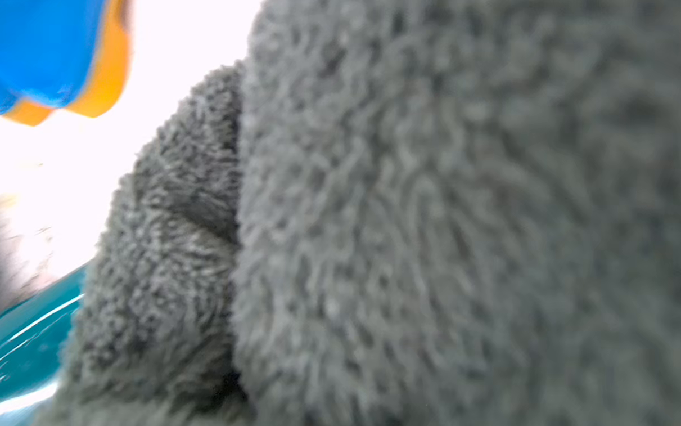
Operator: Is it more than 40 millimetres from the camera to the dark grey cloth @ (x=510, y=214)? Answer in JSON.
Robot: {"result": true}
Operator: How far into the scene is the point at (x=150, y=126), counting from the camera in mm? Answer in JSON.
Robot: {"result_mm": 298}
Operator: Distance between the dark grey cloth @ (x=510, y=214) and the point at (x=150, y=126) please
Report lengths in mm. Answer in JSON.
Robot: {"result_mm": 305}
Operator: Please tell me the depth of the point at (x=592, y=276) as seen from the camera. Report lengths in mm. Answer in JSON.
Robot: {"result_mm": 57}
Operator: In the actual world, the point at (x=63, y=255) is how far from the point at (x=0, y=194) in mm? Answer in JSON.
Robot: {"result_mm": 124}
Operator: Checking: how far is the point at (x=391, y=258) from my camera right now in mm? Answer in JSON.
Robot: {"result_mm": 61}
Operator: What is the depth value of the point at (x=63, y=255) in mm? Answer in JSON.
Robot: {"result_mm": 295}
